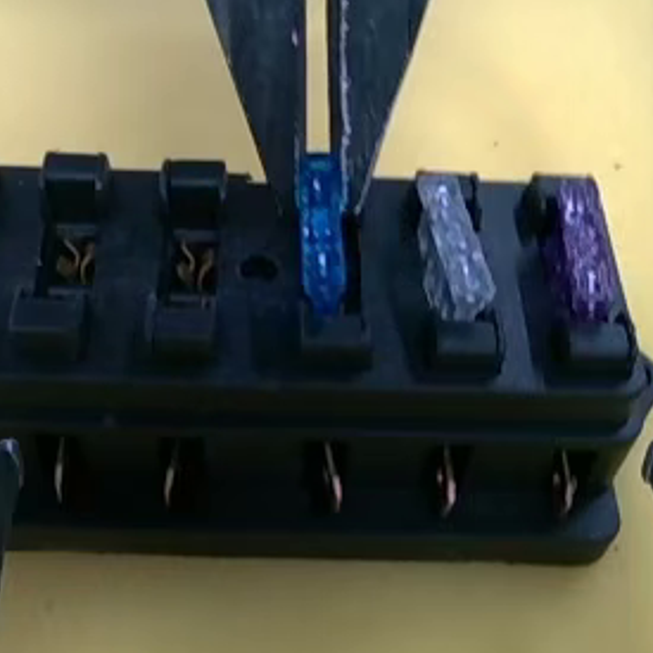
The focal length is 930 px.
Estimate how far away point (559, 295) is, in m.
0.108
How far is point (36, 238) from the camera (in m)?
0.116
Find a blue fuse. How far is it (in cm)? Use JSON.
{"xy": [319, 191], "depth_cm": 10.7}
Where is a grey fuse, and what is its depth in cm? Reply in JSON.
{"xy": [454, 269], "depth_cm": 10.4}
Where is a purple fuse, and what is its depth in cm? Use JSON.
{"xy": [575, 245], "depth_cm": 10.8}
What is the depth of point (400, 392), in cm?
10.4
